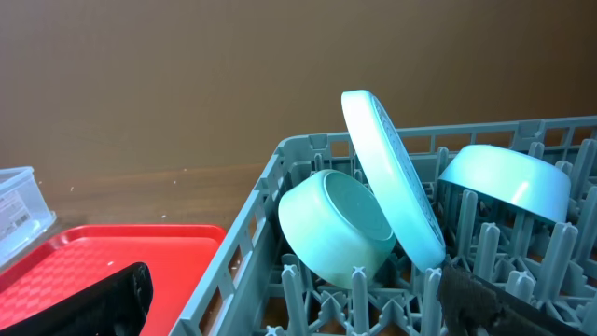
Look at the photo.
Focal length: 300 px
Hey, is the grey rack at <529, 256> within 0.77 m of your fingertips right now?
yes
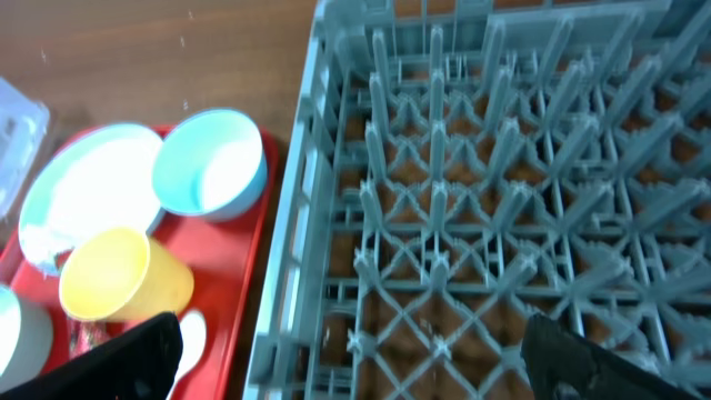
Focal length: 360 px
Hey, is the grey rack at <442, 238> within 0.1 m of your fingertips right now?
no
